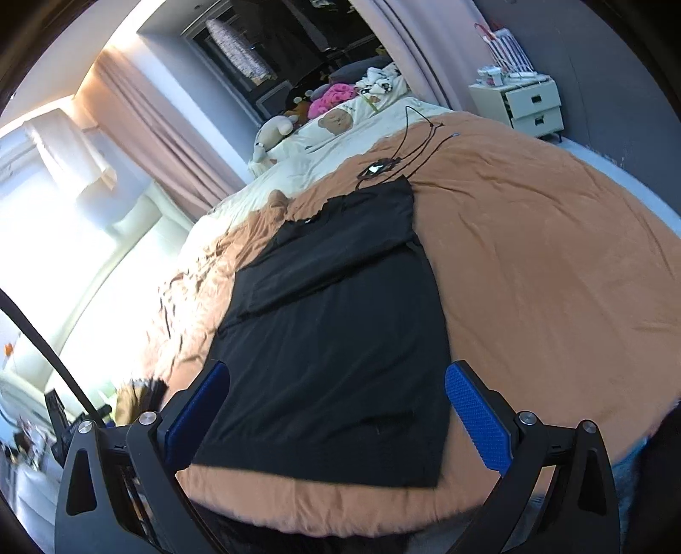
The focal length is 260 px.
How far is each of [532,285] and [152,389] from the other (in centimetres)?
86.6

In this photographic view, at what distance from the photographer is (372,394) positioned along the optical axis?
27.6 cm

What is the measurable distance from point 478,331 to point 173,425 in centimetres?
29.3

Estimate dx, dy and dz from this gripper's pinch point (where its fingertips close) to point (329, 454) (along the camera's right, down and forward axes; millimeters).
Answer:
(-12, 144, 114)

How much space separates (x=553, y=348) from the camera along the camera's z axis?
0.19 meters

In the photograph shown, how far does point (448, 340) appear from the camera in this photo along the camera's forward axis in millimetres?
283

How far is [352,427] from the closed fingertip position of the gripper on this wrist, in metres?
0.17

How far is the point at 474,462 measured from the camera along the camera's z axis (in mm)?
169

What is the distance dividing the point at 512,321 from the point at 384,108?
151.2 cm

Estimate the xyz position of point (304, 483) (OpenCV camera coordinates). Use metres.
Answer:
(-0.038, 0.214, 0.229)

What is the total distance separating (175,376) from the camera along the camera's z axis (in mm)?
542

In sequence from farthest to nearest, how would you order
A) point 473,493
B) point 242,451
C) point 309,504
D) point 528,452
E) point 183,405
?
point 242,451, point 309,504, point 473,493, point 183,405, point 528,452

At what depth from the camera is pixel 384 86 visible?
120.2 centimetres

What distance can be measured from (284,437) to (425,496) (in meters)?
0.18

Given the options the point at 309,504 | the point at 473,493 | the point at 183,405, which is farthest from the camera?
the point at 309,504

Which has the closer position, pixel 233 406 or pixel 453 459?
pixel 453 459

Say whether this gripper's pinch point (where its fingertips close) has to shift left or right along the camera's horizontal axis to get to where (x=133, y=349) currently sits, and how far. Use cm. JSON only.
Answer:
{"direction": "left", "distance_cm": 83.1}

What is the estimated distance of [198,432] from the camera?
69mm

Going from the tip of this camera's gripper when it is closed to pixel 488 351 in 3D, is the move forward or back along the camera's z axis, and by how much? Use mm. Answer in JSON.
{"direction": "forward", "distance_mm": 113}

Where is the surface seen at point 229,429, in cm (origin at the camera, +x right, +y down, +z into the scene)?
(-16.3, 21.4, 33.0)

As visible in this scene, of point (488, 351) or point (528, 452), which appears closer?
point (528, 452)

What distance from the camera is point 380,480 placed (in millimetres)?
198

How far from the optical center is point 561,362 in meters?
0.18

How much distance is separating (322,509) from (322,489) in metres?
0.02

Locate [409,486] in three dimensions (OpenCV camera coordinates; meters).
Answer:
(0.063, 0.180, 0.182)

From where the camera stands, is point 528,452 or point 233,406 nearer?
point 528,452

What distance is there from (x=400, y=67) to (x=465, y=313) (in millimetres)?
1581
